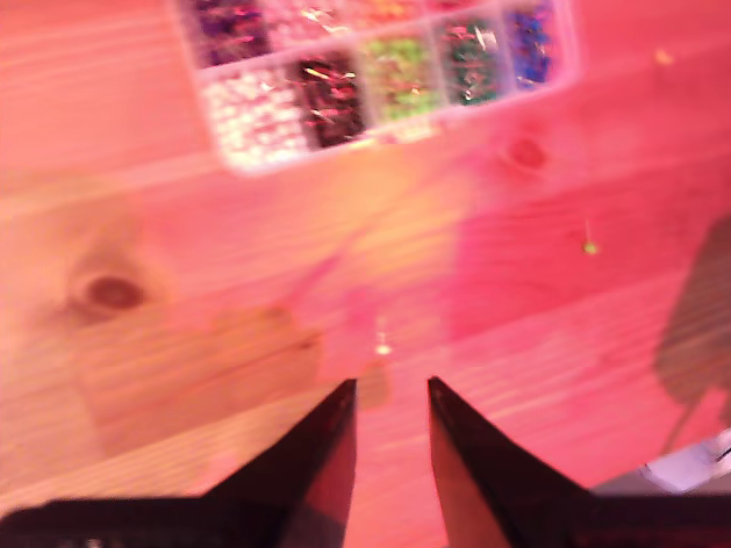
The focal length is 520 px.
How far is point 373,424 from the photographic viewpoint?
0.206m

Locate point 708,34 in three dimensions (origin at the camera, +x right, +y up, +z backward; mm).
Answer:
(141, 98, -214)

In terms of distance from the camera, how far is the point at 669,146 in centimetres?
21.7

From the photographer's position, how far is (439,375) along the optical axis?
0.209m

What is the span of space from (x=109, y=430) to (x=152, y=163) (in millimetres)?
93

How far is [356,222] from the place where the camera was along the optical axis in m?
0.193

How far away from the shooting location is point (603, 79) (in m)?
0.207

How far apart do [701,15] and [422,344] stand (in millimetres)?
175

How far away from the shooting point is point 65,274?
0.174 metres

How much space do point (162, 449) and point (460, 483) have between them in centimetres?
13.1

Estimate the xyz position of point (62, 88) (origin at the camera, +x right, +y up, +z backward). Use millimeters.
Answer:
(-94, 58, -166)

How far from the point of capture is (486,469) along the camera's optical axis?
8.6 centimetres

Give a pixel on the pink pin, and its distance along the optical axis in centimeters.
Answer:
[382, 347], 20.2 centimeters

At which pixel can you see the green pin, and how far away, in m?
(589, 247), 0.215 m

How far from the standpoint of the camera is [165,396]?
7.34 inches

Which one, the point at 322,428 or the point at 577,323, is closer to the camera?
the point at 322,428

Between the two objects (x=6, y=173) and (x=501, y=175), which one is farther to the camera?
(x=501, y=175)

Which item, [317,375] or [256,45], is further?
[317,375]

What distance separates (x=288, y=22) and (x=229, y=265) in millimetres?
82
